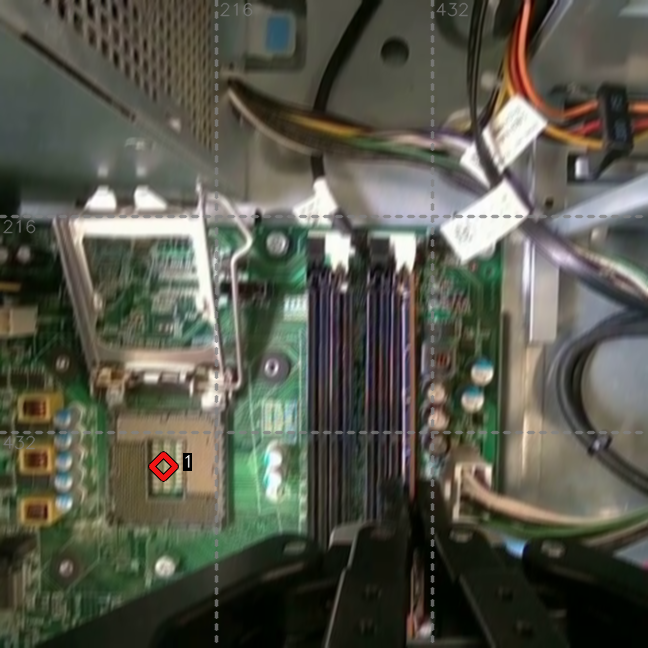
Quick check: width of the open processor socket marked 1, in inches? 1.6
